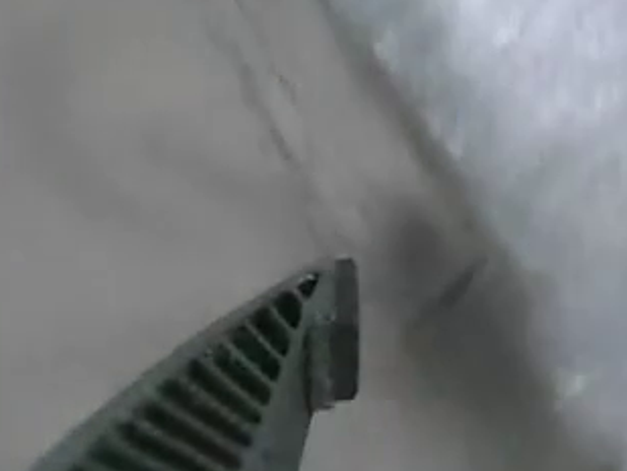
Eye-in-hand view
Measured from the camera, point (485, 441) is 0.193 metres away.
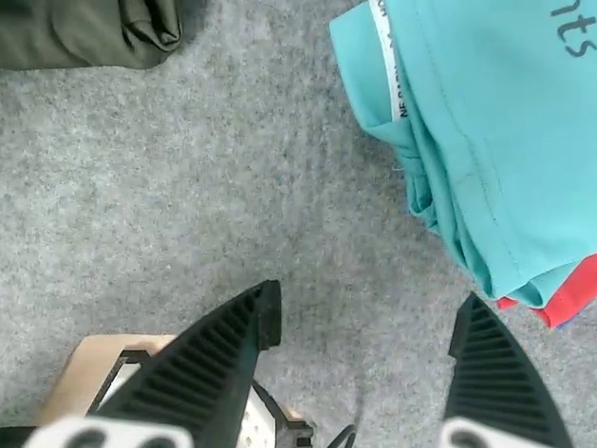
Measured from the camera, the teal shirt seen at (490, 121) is 0.161 metres away.
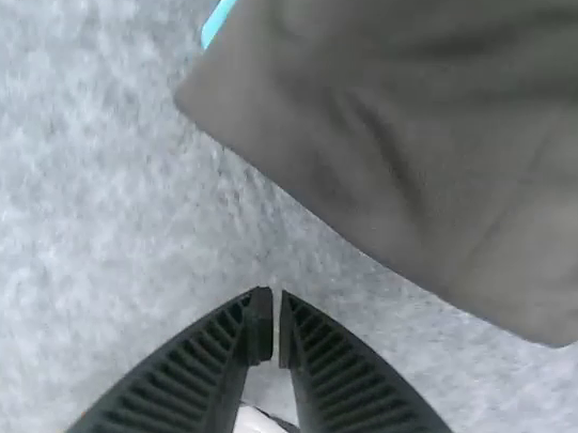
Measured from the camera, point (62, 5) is 0.208 metres away.
